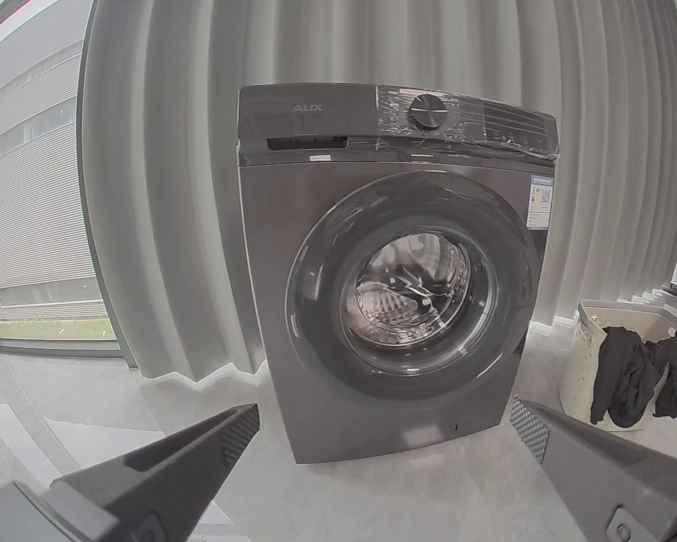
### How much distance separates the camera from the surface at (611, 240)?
Depth: 97.1 centimetres.

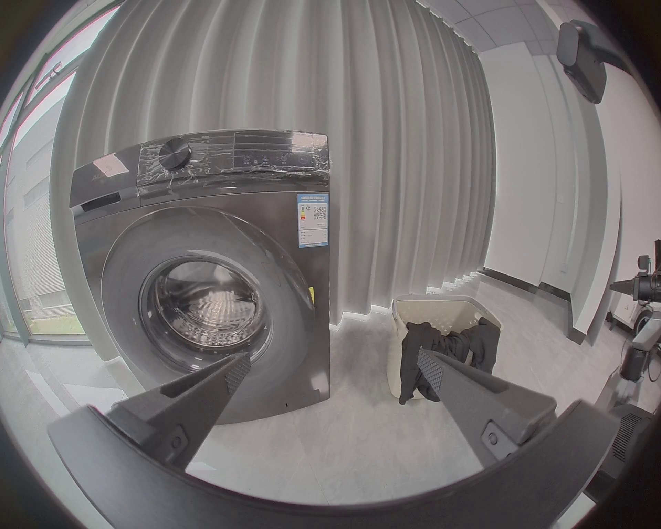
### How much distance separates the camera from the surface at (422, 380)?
Depth: 43.2 centimetres.

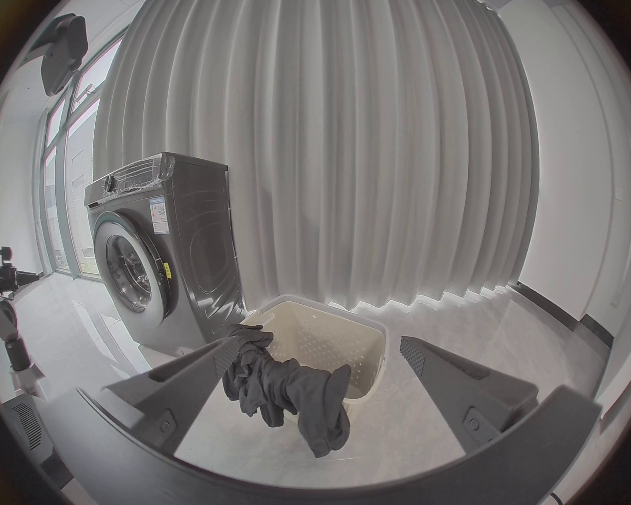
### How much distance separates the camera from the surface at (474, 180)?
Depth: 78.6 centimetres.

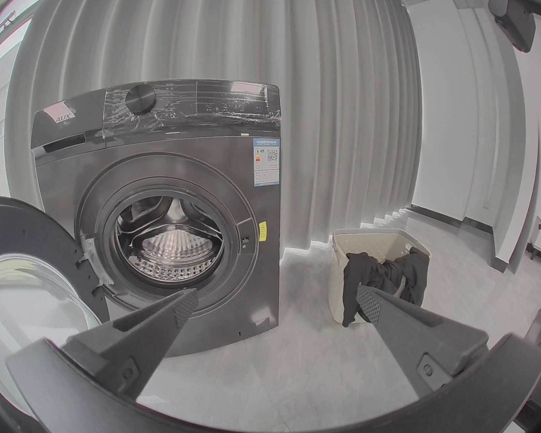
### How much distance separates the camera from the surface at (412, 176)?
Depth: 170.3 centimetres.

